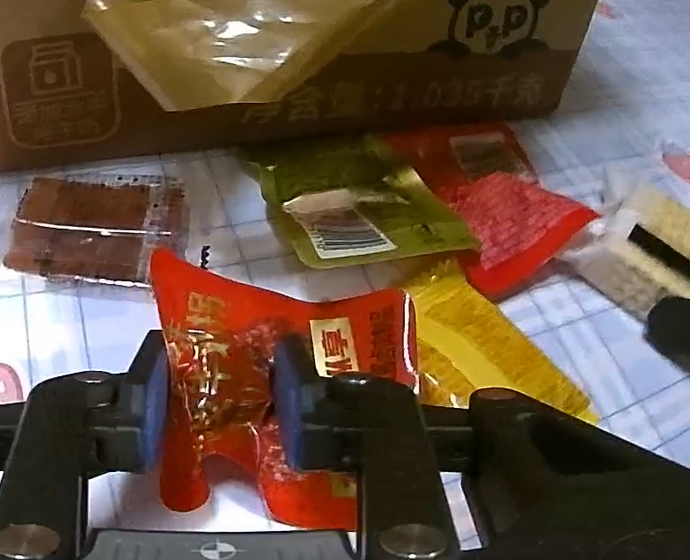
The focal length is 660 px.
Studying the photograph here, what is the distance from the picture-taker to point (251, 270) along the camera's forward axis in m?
0.188

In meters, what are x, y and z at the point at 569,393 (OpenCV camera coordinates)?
(0.060, 0.031, 0.168)

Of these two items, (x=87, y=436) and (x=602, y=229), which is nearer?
(x=87, y=436)

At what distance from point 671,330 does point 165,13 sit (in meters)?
0.168

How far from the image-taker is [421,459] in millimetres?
81

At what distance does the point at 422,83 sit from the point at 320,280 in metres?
0.084

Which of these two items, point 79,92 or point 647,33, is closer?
point 79,92

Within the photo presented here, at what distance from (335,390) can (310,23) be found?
85 mm

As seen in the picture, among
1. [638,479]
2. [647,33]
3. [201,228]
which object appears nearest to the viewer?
[638,479]

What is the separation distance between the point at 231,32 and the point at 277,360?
0.242ft

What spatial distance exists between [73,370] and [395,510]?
112 millimetres

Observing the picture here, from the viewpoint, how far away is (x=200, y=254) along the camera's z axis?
0.188 meters

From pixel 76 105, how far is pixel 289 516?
5.20 inches

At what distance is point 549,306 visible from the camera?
0.200 metres

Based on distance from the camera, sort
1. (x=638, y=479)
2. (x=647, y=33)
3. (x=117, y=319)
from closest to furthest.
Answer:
1. (x=638, y=479)
2. (x=117, y=319)
3. (x=647, y=33)

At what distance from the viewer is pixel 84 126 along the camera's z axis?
7.40 inches

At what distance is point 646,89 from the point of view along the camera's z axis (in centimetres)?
31.0

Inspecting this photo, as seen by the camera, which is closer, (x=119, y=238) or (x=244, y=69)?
(x=244, y=69)

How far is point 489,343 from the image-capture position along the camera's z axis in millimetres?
176

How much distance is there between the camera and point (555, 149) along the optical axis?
0.838 feet

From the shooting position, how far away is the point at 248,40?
141 mm

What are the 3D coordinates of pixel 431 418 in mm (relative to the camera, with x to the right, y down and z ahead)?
(14, 22, 101)

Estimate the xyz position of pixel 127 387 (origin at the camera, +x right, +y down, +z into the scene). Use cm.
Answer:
(-3.3, 1.7, 9.8)
